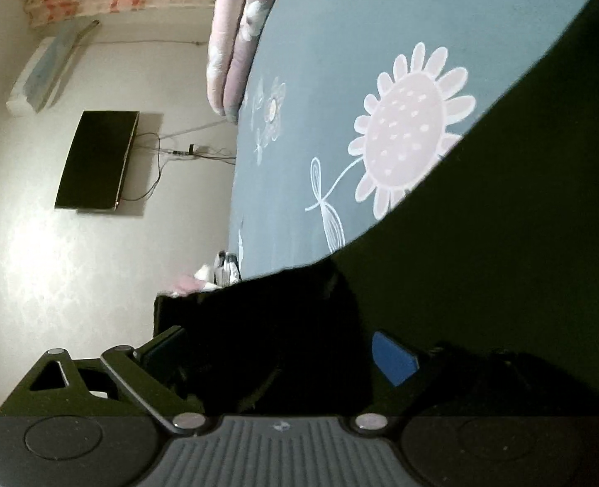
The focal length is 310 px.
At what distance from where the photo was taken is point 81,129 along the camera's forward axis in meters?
1.573

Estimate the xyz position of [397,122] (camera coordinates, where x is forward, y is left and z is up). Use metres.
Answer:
(0.177, -0.062, 0.076)

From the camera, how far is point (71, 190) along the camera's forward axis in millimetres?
1498

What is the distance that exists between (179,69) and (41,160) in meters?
1.230

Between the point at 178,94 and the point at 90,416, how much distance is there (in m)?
2.318

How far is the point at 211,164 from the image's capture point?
1858mm

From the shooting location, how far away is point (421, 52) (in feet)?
0.494

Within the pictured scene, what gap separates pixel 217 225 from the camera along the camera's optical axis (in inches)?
70.41

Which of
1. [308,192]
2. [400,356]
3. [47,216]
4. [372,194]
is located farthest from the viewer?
[47,216]

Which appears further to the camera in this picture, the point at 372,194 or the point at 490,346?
the point at 372,194

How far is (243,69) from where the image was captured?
1.058 meters

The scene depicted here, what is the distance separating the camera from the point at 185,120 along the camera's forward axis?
1876mm

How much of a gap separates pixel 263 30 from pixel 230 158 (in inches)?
44.58

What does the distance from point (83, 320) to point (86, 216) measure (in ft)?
2.104

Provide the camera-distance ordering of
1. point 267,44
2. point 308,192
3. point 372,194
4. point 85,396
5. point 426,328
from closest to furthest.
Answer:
point 85,396 → point 426,328 → point 372,194 → point 308,192 → point 267,44

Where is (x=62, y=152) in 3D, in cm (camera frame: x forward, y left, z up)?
(158.7, 160.4, 65.0)

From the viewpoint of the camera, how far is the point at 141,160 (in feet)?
5.690

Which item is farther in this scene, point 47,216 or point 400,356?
point 47,216

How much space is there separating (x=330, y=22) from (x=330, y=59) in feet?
0.201

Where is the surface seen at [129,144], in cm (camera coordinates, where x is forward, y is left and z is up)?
(165.2, 105.0, 63.6)

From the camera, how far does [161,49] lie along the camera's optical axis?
1968 mm

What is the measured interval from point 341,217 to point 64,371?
0.214 metres

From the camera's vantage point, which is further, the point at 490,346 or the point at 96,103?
the point at 96,103
